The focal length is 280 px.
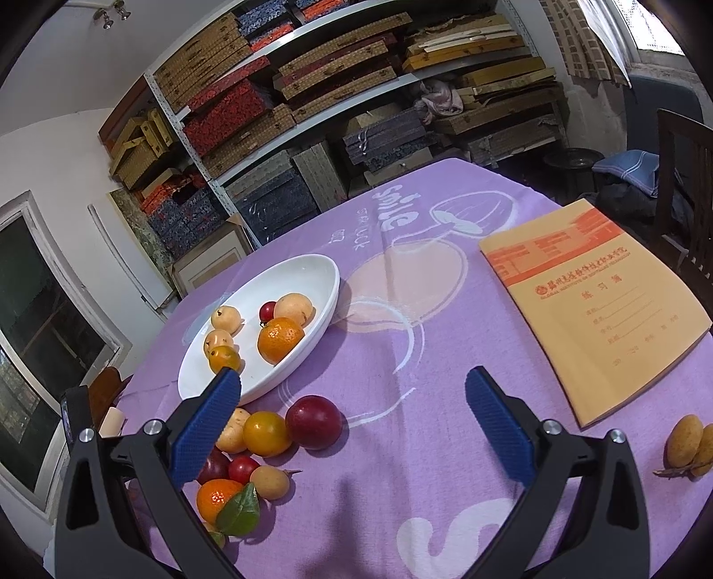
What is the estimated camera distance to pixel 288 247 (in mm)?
607

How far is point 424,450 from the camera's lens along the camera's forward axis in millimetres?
146

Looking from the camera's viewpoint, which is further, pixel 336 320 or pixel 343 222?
pixel 343 222

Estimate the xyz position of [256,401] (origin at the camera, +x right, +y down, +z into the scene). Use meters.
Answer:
(-0.096, 0.109, 0.248)

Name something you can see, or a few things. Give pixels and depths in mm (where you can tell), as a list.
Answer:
- red plum (314, 421): 167 mm
- plate (308, 272): 377 mm
- orange notebook (597, 321)

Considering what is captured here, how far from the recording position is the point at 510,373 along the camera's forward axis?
156 millimetres

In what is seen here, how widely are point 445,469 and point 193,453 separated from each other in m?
0.135

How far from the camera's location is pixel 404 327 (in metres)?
0.242

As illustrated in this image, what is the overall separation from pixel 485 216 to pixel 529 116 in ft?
4.053

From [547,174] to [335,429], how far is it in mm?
1535

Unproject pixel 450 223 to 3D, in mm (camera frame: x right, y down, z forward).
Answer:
(132, -94, 344)

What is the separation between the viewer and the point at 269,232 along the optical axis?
1451mm

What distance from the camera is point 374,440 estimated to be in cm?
16.9

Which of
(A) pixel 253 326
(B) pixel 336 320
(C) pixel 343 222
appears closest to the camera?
(B) pixel 336 320

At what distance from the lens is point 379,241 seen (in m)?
0.404

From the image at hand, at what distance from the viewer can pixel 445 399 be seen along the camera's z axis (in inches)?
6.63

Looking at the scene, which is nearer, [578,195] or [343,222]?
[343,222]

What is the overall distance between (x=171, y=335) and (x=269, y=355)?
525 millimetres
